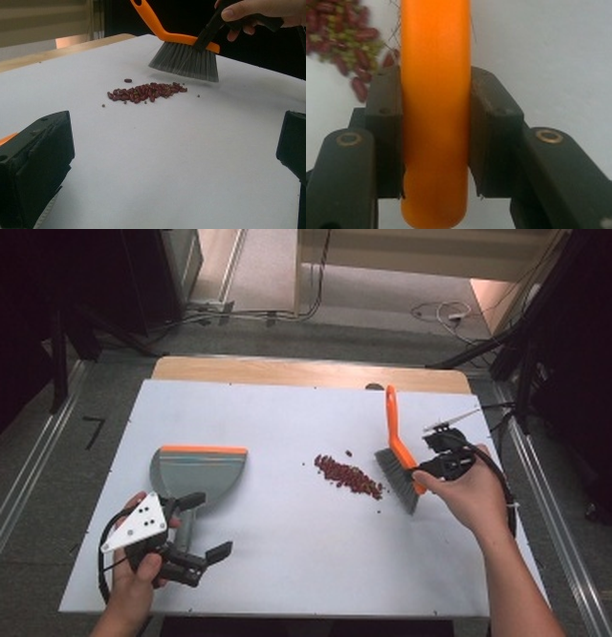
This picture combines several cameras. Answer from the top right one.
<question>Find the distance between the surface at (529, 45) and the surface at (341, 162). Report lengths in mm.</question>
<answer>Around 141 mm, point to point.</answer>
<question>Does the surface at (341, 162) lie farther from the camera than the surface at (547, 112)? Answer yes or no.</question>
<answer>No</answer>
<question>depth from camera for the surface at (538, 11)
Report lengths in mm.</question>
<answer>176 mm.</answer>
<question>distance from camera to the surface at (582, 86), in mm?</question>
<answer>I'd say 177 mm.</answer>
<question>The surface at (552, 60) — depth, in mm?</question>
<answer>Around 177 mm.</answer>
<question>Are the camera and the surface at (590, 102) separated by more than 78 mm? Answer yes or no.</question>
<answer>Yes</answer>
